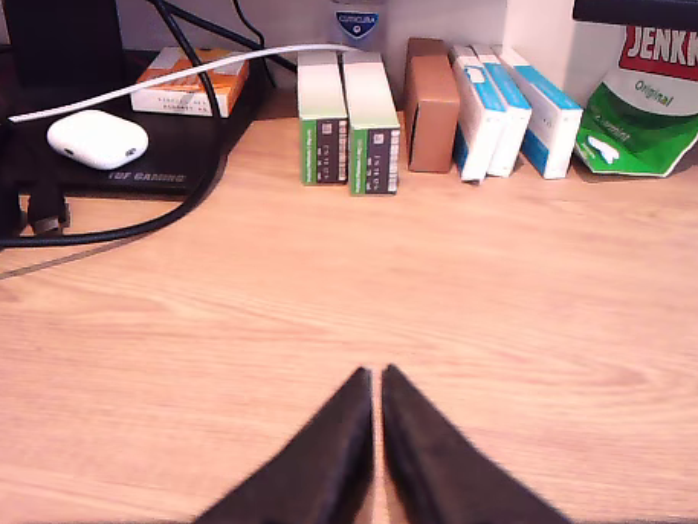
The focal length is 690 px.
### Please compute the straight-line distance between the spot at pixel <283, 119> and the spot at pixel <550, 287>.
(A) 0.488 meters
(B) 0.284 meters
B

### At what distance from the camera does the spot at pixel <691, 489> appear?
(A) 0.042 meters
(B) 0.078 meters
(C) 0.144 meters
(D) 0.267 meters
D

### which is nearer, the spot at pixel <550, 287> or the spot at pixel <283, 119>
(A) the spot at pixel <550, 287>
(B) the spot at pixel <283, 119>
A

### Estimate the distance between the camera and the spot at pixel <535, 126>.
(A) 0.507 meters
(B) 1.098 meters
A

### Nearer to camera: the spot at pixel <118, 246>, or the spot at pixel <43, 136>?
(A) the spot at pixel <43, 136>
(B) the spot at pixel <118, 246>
B

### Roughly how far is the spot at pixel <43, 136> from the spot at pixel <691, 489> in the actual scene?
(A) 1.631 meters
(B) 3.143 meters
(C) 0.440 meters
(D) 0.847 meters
C

